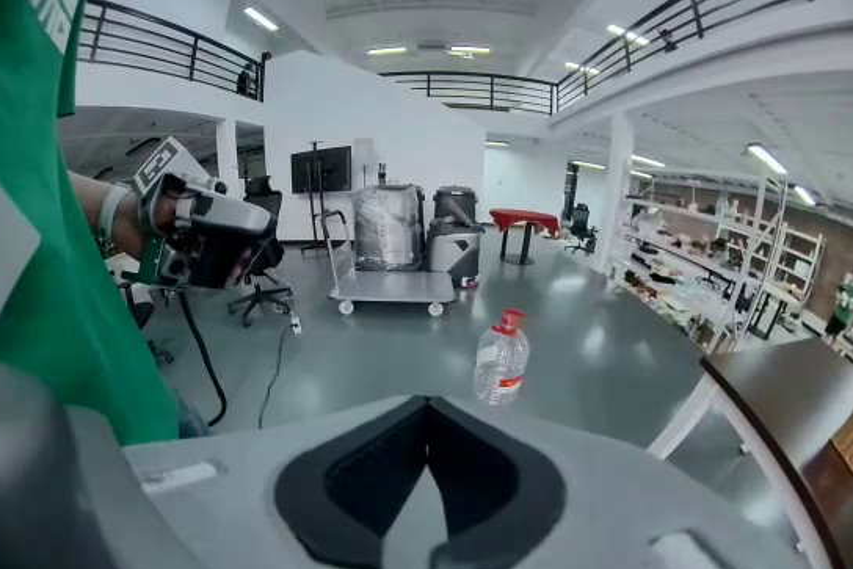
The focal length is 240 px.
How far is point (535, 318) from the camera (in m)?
2.025
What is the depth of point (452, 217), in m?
2.685
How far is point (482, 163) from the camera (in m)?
3.545
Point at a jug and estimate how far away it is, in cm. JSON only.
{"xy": [502, 358], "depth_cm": 101.3}
